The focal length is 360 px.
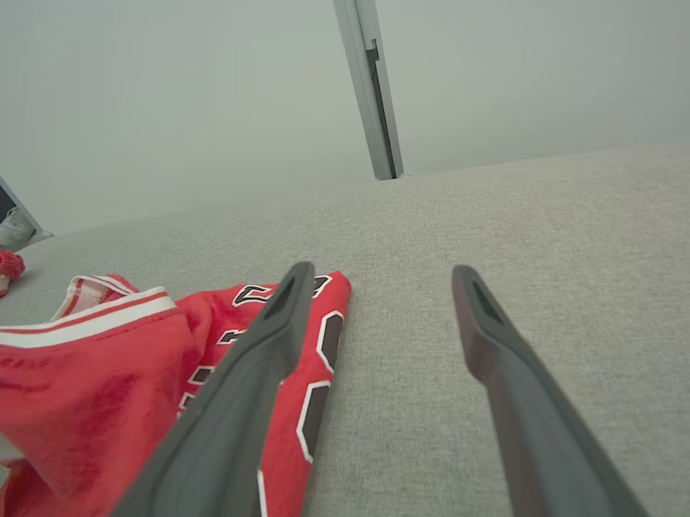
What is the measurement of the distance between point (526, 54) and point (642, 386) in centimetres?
58.5

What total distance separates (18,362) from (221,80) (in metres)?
0.656

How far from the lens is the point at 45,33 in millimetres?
709

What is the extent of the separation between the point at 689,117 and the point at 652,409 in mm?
678

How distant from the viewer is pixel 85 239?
539mm

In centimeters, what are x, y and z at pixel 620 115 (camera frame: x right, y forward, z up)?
(48.9, 55.6, 25.7)

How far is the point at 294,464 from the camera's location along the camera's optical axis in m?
0.160

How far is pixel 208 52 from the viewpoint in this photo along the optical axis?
2.176ft

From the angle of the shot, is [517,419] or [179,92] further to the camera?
[179,92]

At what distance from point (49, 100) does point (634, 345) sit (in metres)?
1.084

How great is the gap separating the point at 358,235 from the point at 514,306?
15.9 cm

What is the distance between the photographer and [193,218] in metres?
0.485

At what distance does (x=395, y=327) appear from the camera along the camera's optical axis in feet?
0.742

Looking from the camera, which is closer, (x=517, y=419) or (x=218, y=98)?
(x=517, y=419)

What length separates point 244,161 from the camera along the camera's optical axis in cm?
78.6

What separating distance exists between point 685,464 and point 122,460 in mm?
246

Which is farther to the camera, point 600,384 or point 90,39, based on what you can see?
point 90,39

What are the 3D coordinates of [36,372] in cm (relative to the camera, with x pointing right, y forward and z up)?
(-13.9, 16.8, -5.1)

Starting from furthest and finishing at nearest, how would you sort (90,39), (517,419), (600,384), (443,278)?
(90,39) > (443,278) > (600,384) > (517,419)

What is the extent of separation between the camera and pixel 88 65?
0.731 metres

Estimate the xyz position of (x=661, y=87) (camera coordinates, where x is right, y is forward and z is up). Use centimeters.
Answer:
(53.6, 51.4, 29.2)

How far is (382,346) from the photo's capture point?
0.218m

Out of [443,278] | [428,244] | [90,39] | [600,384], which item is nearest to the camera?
[600,384]
